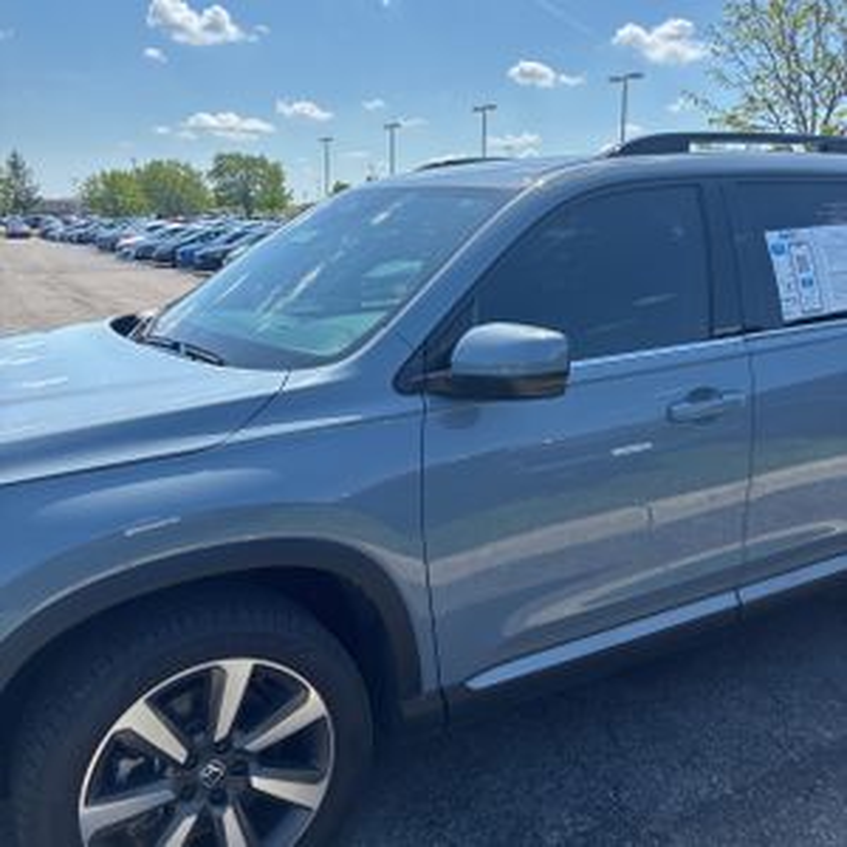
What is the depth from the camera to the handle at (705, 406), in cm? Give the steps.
Edge pixels: (666, 409), (745, 400)
Physical span across the line of sight: about 20.4 cm
Span in pixels = sqrt((745 - 666)^2 + (409 - 400)^2) = 80 px
Focal length: about 850 px
Depth = focal length * physical span / span in pixels = 850 * 20.4 / 80 = 216.8 cm
